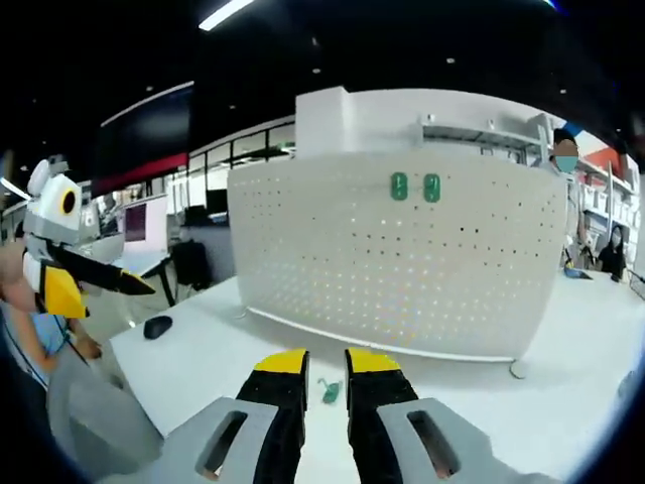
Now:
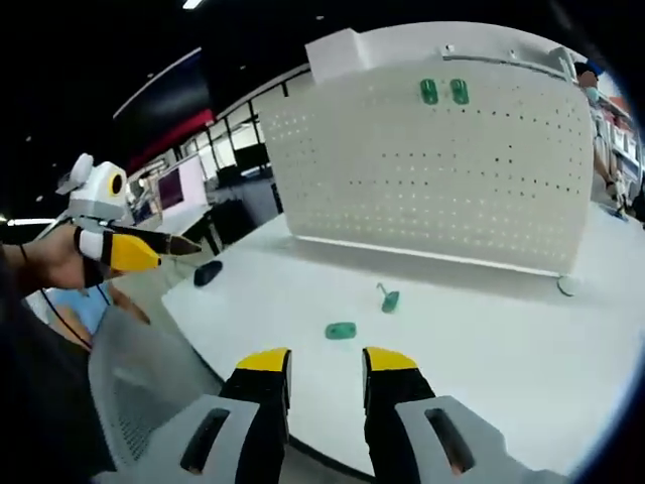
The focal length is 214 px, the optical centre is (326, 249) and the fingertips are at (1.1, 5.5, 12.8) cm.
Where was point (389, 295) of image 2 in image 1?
[331, 387]
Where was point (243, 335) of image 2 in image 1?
[187, 403]
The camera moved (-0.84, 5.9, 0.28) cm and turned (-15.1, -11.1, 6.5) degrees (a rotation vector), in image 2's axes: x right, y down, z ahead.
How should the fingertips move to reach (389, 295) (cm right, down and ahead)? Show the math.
Same point in image 1: (331, 387)
Lens distortion: too large to triangulate
Depth by eye ≈ 32.7 cm
Right of the camera ≈ 10.1 cm
Down from the camera ≈ 7.4 cm
From the fingertips = (right, down, depth) - fingertips = (10.1, 7.4, 32.7) - (1.1, 5.5, 12.8) = (9.0, 1.9, 19.9) cm
Between the fingers? no
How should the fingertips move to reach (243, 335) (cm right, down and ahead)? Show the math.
Same point in image 1: (187, 403)
Lens distortion: too large to triangulate
Depth by eye ≈ 32.0 cm
Right of the camera ≈ -13.9 cm
Down from the camera ≈ 14.4 cm
From the fingertips = (right, down, depth) - fingertips = (-13.9, 14.4, 32.0) - (1.1, 5.5, 12.8) = (-15.0, 8.9, 19.2) cm
Between the fingers? no
